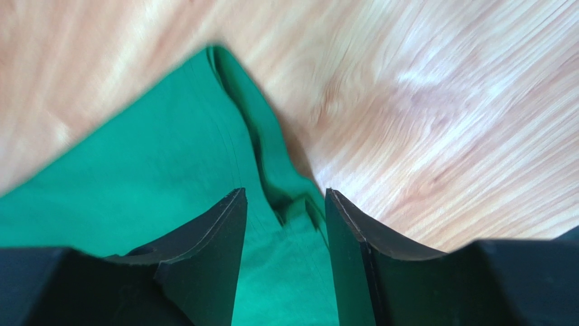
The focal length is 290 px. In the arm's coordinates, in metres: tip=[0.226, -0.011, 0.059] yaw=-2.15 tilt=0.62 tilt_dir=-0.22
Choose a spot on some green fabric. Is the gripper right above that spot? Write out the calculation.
Green fabric: pixel (192, 145)
Where the gripper would land: (302, 167)
Gap right in the image: about -0.078 m
Gap up in the image: about 0.013 m
Image right, in the arm's axes = (cos(yaw), sin(yaw)) = (cos(-2.15), sin(-2.15)) = (-0.547, -0.837)
Image up, in the arm's axes = (-sin(yaw), cos(yaw)) = (0.837, -0.547)
Move = gap right * image right + gap up * image up = -0.078 * (-0.547, -0.837) + 0.013 * (0.837, -0.547) = (0.054, 0.058) m
Goal = tip + move = (0.226, -0.011) + (0.054, 0.058) = (0.280, 0.047) m
Length of the move = sqrt(0.054^2 + 0.058^2) = 0.079 m
Lined up (within 0.02 m)? 0.079 >= 0.02, so no
